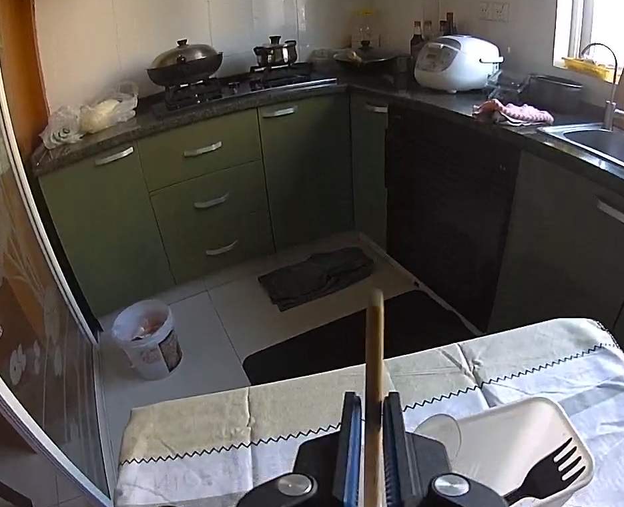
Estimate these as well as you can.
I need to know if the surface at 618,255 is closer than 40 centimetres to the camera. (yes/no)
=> No.
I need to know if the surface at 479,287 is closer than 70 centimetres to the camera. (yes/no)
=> No.
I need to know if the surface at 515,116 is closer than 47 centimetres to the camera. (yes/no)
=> No.
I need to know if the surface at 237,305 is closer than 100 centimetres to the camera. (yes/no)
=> No.
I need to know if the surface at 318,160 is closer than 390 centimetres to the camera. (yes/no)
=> Yes.
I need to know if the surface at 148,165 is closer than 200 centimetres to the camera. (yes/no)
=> Yes.
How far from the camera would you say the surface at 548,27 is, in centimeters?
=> 120
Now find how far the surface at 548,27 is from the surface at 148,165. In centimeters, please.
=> 158
